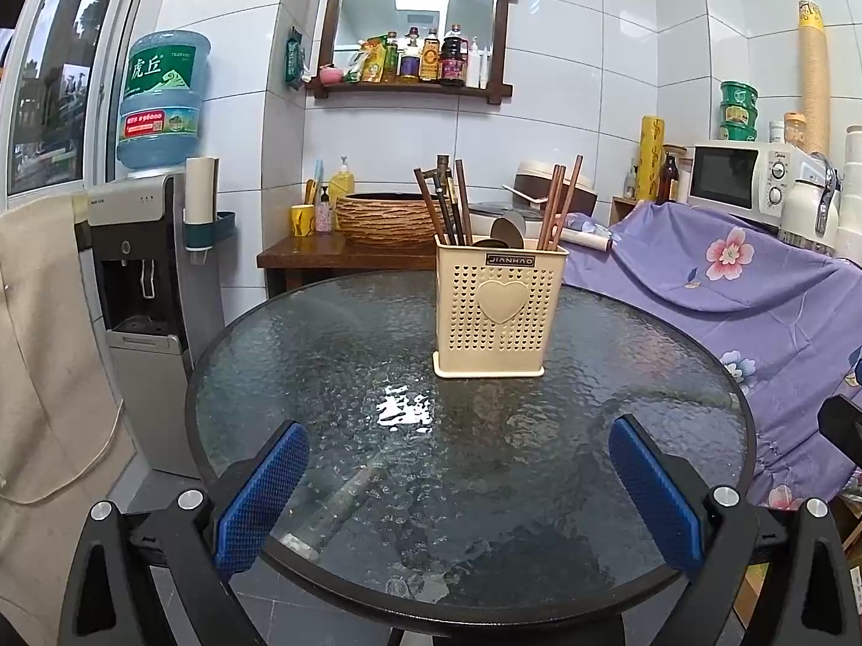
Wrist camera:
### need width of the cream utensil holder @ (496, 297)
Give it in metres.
It measures about 0.134 m.

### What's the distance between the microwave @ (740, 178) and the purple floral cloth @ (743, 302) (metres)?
The distance is about 0.447 m.

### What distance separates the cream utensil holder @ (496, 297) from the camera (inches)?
That's 15.7 in.

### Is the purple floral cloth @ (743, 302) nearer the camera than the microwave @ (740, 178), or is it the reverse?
Should be the purple floral cloth.

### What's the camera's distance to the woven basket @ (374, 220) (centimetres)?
Around 99.4 cm.

